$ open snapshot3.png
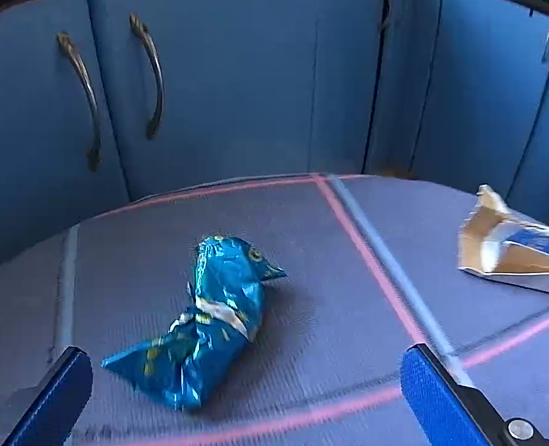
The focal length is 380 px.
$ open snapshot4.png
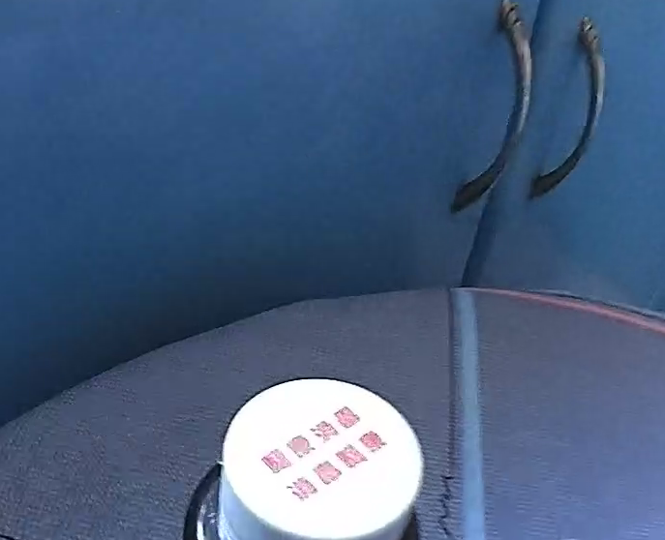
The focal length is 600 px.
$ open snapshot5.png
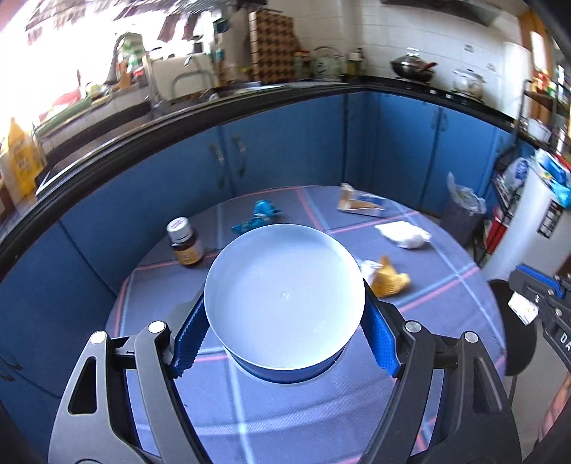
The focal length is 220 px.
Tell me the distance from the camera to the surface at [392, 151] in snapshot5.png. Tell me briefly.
47.4 inches, roughly.
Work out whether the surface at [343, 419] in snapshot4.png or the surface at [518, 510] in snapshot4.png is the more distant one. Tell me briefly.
The surface at [518, 510] in snapshot4.png, it's more distant.
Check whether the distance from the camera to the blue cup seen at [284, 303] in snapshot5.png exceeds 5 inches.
No
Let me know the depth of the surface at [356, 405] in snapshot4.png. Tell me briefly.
About 3.8 inches from the camera.
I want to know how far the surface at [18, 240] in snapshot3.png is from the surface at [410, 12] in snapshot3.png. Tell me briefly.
Close to 43.4 inches.
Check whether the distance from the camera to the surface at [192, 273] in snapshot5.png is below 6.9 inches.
No
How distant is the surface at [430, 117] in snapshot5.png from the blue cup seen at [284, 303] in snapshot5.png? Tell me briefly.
It's about 53.1 inches.
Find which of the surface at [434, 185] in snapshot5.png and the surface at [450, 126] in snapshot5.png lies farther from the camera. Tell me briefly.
My answer is the surface at [434, 185] in snapshot5.png.
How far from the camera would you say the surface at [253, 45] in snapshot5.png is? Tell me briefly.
30.9 inches from the camera.
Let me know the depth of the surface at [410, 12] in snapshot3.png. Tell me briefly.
Depth: 36.4 inches.
